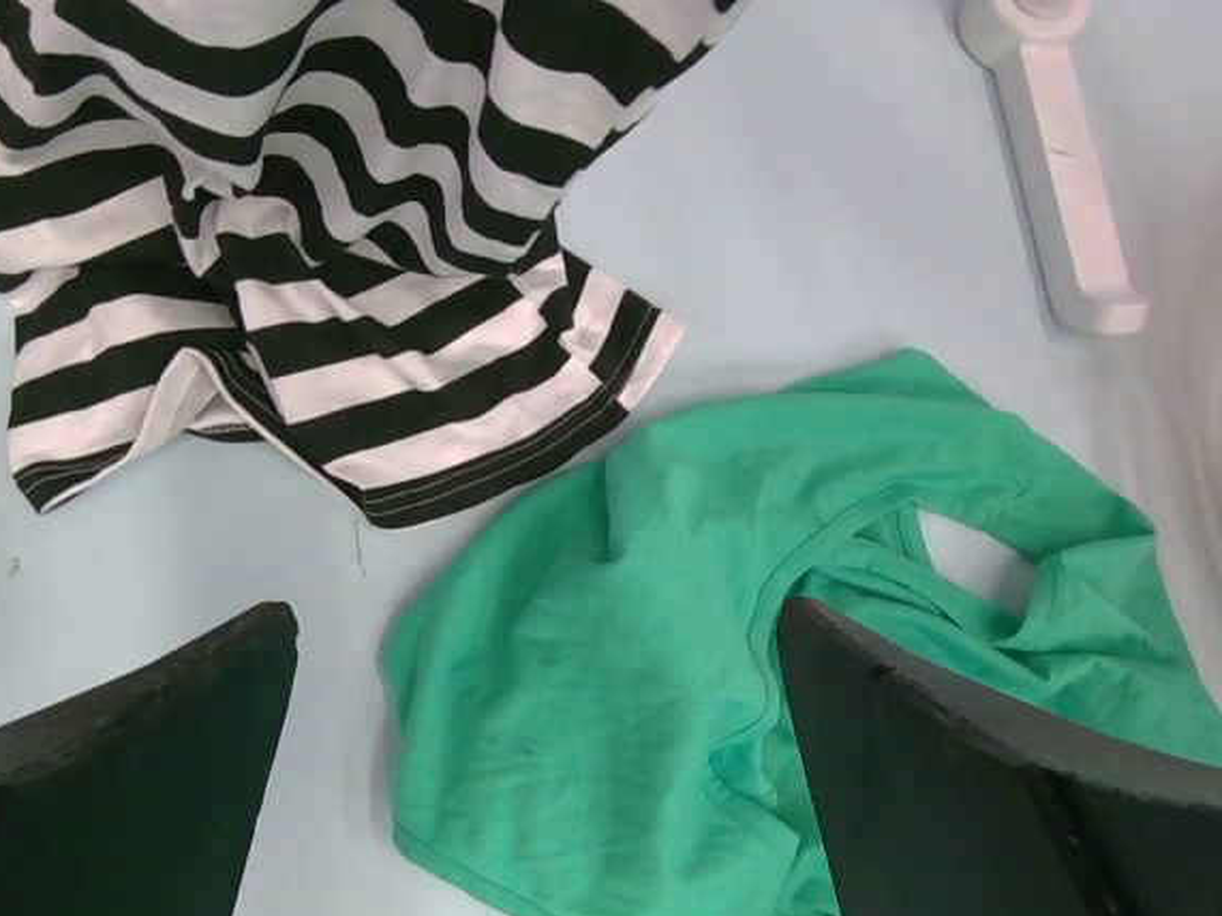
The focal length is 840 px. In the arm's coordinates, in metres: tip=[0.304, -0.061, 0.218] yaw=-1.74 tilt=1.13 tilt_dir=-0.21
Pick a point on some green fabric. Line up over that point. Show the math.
Green fabric: at (602, 771)
Going straight down, the gripper lands at: (495, 680)
Gap right in the picture: about 0.038 m
Gap up in the picture: about -0.034 m
Picture right, in the arm's axes = (cos(yaw), sin(yaw)) = (cos(-1.74), sin(-1.74)) = (-0.168, -0.986)
Picture up, in the arm's axes = (-sin(yaw), cos(yaw)) = (0.986, -0.168)
Move = gap right * picture right + gap up * picture up = 0.038 * (-0.168, -0.986) + (-0.034) * (0.986, -0.168) = (-0.040, -0.032) m
Target = tip + move = (0.304, -0.061) + (-0.040, -0.032) = (0.264, -0.093) m
Length of the move = sqrt((-0.040)^2 + (-0.032)^2) = 0.051 m
Lined up to begin with (within 0.02 m)? 0.051 >= 0.02, so no
